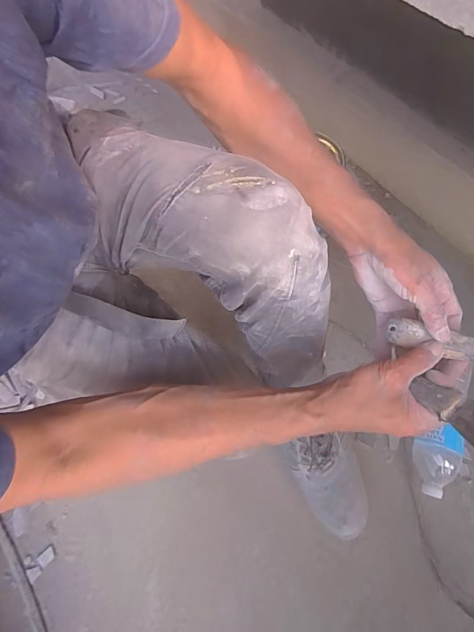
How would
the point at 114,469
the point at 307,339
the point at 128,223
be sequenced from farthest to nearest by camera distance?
the point at 307,339 > the point at 128,223 > the point at 114,469

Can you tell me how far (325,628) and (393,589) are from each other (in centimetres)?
11.9

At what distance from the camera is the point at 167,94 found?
1.123 metres

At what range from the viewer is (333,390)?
35.0cm

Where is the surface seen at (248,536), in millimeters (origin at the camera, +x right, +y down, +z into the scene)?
(28, 357, 654)

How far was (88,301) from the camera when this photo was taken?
42.7cm

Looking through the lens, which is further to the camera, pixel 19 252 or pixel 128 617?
pixel 128 617

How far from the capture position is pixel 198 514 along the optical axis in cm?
68.6

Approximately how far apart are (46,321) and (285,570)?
0.539m

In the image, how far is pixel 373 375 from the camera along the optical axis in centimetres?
34.1

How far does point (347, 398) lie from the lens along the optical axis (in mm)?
342

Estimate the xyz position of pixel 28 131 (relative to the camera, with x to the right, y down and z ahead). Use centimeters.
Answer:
(-12.3, -11.4, 22.4)

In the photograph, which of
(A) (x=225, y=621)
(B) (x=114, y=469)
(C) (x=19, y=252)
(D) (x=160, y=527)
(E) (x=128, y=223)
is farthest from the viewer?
(D) (x=160, y=527)

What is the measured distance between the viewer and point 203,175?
294 millimetres

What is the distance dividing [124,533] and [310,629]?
33.3 cm

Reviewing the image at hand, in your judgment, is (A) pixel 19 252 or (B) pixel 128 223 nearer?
(A) pixel 19 252

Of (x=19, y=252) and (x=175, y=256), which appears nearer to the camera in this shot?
(x=19, y=252)

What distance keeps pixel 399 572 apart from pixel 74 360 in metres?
0.594

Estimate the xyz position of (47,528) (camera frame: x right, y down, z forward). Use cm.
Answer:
(-30.8, 34.8, 71.1)

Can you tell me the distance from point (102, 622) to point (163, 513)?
0.516 ft

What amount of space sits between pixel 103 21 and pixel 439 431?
67.8 centimetres

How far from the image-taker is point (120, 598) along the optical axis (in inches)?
25.92

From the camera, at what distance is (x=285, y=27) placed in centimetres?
86.9
